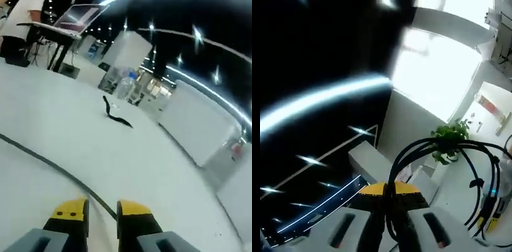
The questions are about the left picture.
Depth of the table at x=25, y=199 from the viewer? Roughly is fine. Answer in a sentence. I'd say 8 centimeters.
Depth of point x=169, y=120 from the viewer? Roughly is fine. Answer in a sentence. I'd say 69 centimeters.
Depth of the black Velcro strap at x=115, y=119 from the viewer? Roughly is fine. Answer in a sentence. I'd say 37 centimeters.
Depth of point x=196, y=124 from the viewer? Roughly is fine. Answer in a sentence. I'd say 57 centimeters.
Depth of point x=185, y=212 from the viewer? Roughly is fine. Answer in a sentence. I'd say 20 centimeters.
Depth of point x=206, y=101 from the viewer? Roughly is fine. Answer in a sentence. I'd say 53 centimeters.
